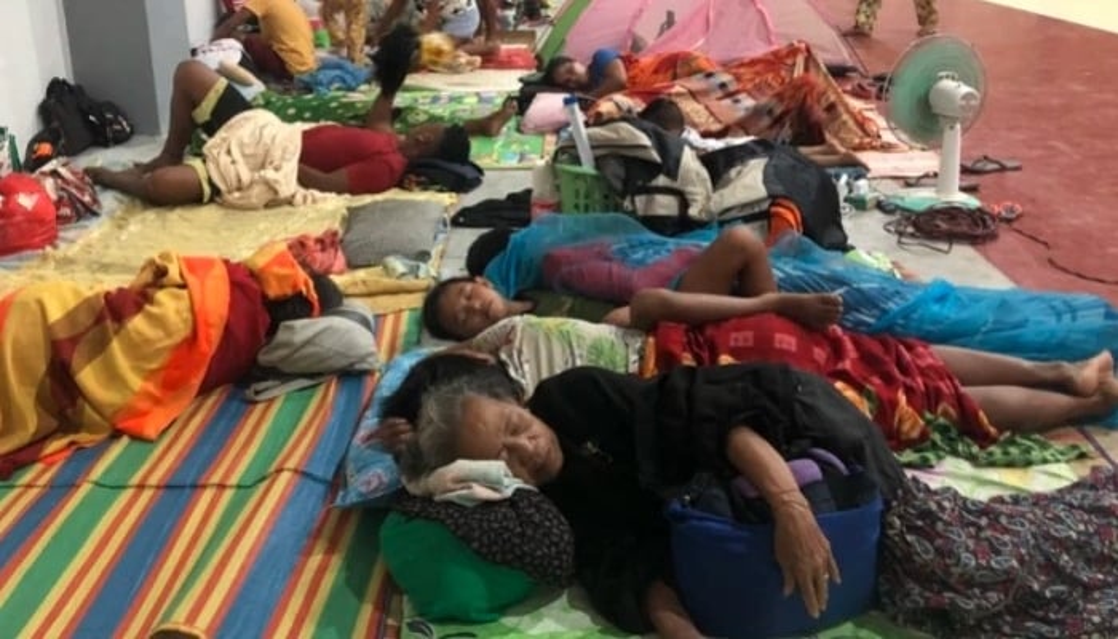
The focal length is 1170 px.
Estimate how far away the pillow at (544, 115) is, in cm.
512.7
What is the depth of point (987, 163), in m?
4.49
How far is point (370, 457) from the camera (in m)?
2.33
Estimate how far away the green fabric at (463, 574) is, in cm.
194.8
